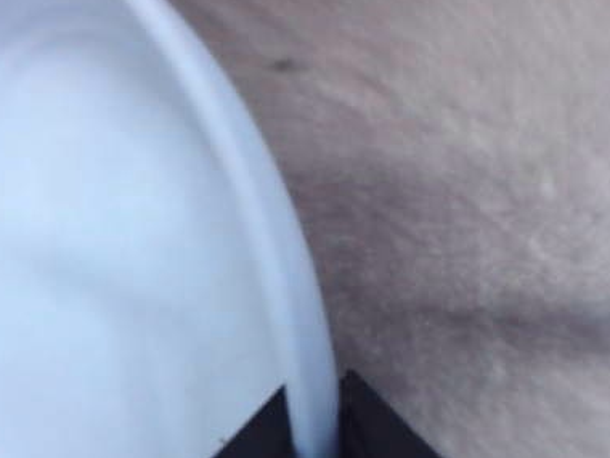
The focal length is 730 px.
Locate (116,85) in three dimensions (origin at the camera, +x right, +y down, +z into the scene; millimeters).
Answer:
(-44, -33, 173)

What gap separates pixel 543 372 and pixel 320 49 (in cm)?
9.4

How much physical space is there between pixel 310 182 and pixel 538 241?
5.8 cm

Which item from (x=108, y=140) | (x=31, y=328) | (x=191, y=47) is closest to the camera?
(x=191, y=47)

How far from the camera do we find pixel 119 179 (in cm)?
17.8

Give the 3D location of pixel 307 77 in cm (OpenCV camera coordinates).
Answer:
(0.1, -3.8, 18.5)

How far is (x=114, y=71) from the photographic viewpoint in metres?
0.171

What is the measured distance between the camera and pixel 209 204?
0.163 metres

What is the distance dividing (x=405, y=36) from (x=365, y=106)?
0.019m

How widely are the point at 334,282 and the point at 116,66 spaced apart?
0.242ft

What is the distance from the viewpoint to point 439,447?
179 mm

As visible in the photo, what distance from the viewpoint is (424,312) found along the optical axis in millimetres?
177

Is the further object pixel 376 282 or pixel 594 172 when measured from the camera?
pixel 376 282

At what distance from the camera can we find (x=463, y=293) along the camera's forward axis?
173 mm

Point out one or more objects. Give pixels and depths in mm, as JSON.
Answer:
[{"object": "blue plate", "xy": [58, 265], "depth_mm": 195}]

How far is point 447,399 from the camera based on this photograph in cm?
17.7

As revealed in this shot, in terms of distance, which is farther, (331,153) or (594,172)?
(331,153)

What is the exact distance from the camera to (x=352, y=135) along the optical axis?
0.593 feet
